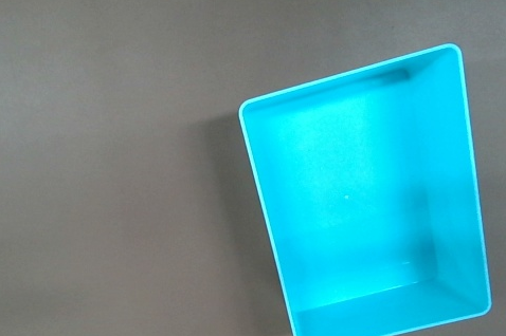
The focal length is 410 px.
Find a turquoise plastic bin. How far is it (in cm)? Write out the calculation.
Pixel: (467, 180)
Edge pixels: (267, 229), (476, 177)
Apparent span = √((476 − 267)² + (229 − 177)²) = 215 px
Actual span ≈ 25.4 cm
Depth = focal length × actual span / apparent span = 410 × 25.4 / 215 = 48.4 cm
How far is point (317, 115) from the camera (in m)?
0.54
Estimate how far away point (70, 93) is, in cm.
53.8
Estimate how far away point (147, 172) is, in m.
0.56
